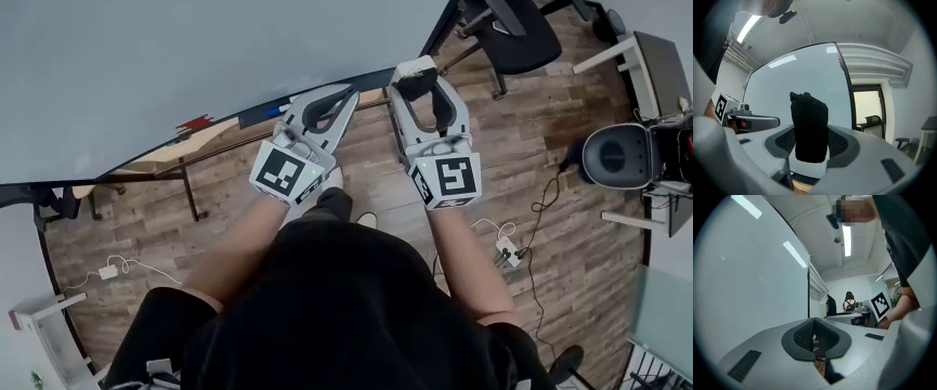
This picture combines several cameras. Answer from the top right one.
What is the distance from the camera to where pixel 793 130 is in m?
0.078

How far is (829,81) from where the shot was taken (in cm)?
28.7

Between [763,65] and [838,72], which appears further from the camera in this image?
[763,65]

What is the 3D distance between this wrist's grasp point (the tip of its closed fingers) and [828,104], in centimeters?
17.0

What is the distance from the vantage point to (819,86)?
0.294 m

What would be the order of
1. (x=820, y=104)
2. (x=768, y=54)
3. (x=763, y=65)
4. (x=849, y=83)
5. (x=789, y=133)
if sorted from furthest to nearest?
(x=768, y=54), (x=763, y=65), (x=849, y=83), (x=820, y=104), (x=789, y=133)

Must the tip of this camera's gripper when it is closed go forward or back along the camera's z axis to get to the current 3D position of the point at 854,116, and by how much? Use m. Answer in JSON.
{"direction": "forward", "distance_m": 0.105}

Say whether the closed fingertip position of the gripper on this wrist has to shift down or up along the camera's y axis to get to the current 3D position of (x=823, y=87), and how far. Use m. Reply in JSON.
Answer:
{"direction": "up", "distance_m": 0.102}

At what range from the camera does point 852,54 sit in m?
0.720

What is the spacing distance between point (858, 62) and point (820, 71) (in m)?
1.105

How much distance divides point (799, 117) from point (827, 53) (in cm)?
44.3

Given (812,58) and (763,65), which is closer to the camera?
(812,58)

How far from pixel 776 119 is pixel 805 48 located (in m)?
0.573

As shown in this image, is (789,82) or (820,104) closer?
(820,104)

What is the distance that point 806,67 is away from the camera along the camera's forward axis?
0.348 meters

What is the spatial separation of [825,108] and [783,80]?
15.05 inches

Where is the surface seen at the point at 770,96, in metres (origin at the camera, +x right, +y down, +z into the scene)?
(-0.311, -0.006, 0.357)

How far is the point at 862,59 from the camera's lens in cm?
75.8

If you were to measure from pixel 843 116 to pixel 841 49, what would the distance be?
965mm

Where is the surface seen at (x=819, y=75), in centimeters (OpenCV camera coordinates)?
(2.6, -11.8, 31.1)

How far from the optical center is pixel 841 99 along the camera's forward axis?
0.251 metres

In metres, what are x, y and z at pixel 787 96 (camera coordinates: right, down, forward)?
(-0.159, -0.003, 0.321)

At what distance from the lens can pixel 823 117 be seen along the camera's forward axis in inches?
3.48

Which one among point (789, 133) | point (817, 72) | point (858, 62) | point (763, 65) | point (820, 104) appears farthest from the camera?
point (858, 62)

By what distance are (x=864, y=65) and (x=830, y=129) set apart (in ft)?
4.787

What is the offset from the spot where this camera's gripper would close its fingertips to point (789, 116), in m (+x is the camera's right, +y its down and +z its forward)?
(-0.122, 0.048, 0.177)

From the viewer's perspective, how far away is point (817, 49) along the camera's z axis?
378 mm
